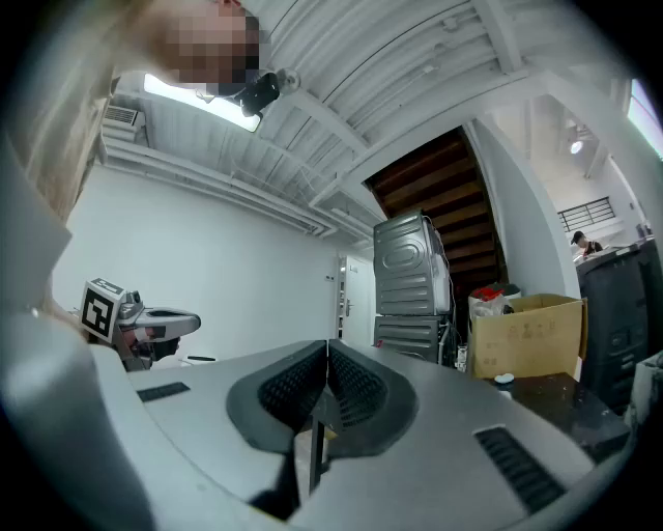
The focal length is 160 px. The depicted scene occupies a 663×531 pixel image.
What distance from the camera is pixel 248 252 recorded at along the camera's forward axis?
2067mm

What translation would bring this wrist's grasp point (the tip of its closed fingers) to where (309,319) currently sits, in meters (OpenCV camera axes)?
(-0.347, 0.879, 2.382)

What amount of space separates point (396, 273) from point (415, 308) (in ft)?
1.034

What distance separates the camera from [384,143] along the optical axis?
123.8 centimetres

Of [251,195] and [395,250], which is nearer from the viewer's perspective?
[395,250]

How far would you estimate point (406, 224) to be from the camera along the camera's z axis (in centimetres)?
121.5

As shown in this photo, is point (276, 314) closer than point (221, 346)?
No

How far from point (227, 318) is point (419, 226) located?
91.33 inches

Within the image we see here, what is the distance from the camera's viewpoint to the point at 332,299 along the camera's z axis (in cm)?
287.7

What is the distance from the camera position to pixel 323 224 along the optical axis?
2.511m

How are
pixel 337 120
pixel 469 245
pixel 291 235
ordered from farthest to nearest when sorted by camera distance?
1. pixel 291 235
2. pixel 469 245
3. pixel 337 120

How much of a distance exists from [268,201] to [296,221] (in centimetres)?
61.5

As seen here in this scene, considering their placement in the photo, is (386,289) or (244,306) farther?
(244,306)

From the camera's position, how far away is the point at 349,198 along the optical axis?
91.34 inches

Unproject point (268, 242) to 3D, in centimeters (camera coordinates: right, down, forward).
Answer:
(-94.6, -32.7, 229.0)

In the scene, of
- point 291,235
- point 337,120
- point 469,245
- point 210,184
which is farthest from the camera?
point 291,235

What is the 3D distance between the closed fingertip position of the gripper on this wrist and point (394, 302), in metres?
1.195

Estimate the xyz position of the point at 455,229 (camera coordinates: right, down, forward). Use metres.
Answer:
(1.664, -0.452, 1.745)

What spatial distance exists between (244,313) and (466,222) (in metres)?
3.106

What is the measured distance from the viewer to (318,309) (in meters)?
2.646

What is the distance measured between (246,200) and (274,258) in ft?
3.152

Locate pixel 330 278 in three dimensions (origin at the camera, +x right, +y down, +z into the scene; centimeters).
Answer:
(0.6, 28.3, 294.8)

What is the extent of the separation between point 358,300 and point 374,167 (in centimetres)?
247.4

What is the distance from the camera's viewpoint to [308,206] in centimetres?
243.8

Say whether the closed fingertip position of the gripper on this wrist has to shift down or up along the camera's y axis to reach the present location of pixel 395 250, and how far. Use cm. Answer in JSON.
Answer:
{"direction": "up", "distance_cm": 16.2}

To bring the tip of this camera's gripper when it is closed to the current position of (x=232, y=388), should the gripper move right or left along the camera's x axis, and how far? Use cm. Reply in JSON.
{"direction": "left", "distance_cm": 3.4}

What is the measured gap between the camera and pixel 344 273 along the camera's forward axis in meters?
3.071
